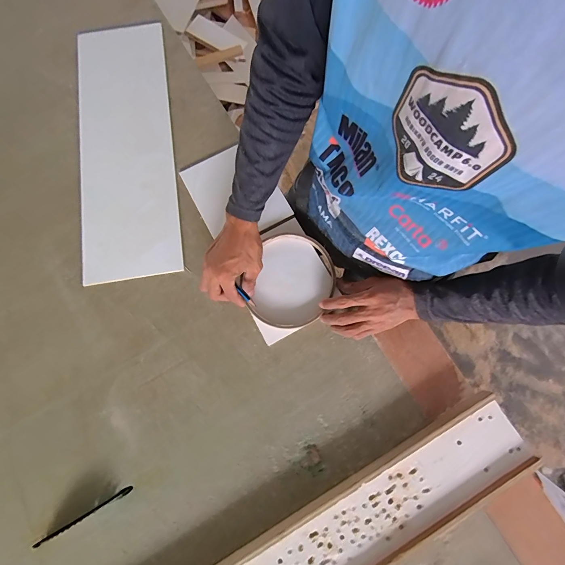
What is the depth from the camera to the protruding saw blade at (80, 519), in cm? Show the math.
Edge pixels: (31, 547), (133, 486)
True span across the line of sight ≈ 17.4 cm
Span in pixels = √((133 - 31)² + (547 - 486)²) = 119 px
Focal length ≈ 320 px
Depth = focal length × true span / span in pixels = 320 × 17.4 / 119 = 46.8 cm
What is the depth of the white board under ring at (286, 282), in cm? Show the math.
Edge pixels: (275, 232), (275, 342)
True span across the line of sight ≈ 19.0 cm
Span in pixels = 342 - 232 = 110 px
Depth = focal length × true span / span in pixels = 320 × 19.0 / 110 = 55.3 cm
